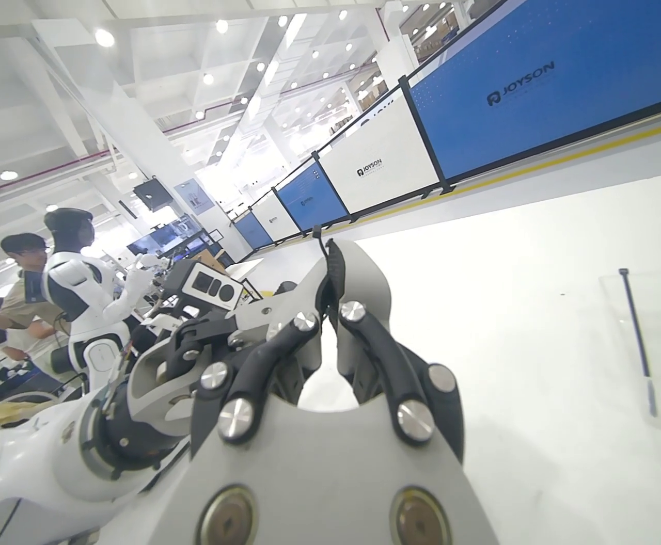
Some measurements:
Q: Check which of the point at x=586, y=266 and the point at x=197, y=220 is farther from the camera.
A) the point at x=197, y=220 B) the point at x=586, y=266
A: A)
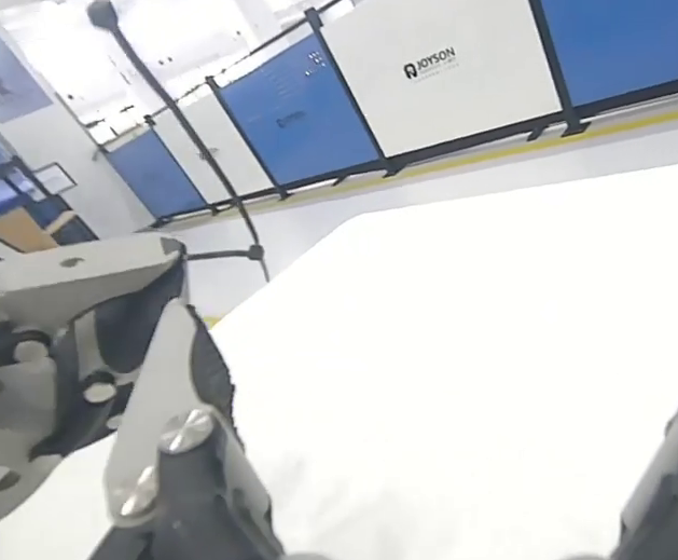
Q: Check which of the point at x=613, y=48 and the point at x=419, y=186 is farther from the camera.
A) the point at x=419, y=186 B) the point at x=613, y=48
A: A)
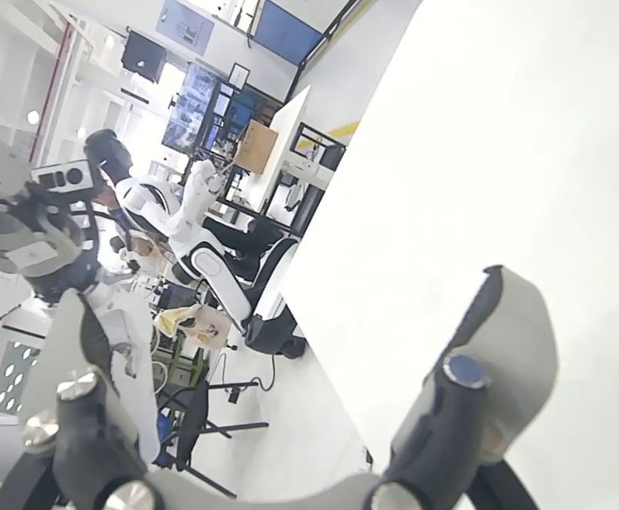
Q: Check which of the point at x=137, y=146 and the point at x=568, y=209 is farther from the camera.
A) the point at x=568, y=209 B) the point at x=137, y=146
A: B)
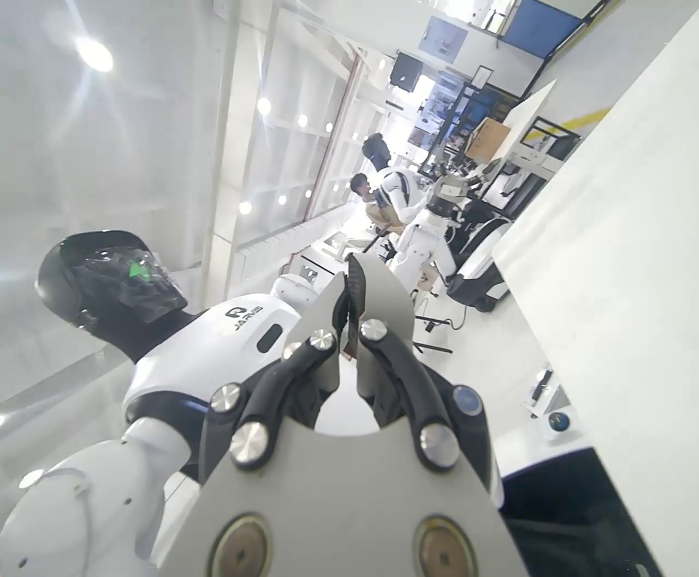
Q: Check which of the point at x=295, y=241 and the point at x=477, y=144 is farther from the camera.
A) the point at x=477, y=144 B) the point at x=295, y=241
A: B)
